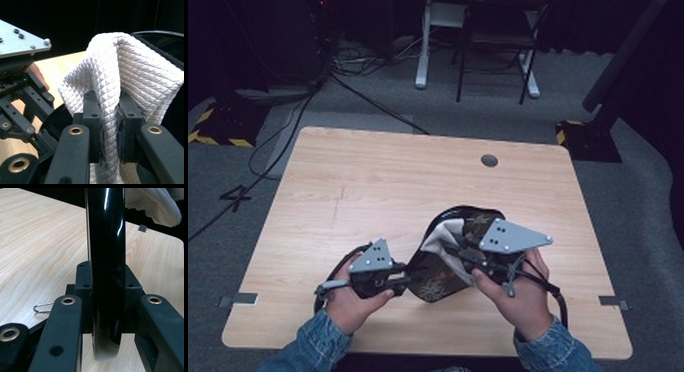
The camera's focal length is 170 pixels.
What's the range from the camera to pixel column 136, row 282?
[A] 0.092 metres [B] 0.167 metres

[A] 0.092 metres

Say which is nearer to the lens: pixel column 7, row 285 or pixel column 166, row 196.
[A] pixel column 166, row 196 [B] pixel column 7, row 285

[A] pixel column 166, row 196

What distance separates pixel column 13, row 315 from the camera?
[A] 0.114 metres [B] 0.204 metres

[B] 0.204 metres

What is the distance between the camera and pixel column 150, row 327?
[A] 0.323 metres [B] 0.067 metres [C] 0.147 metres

[B] 0.067 metres

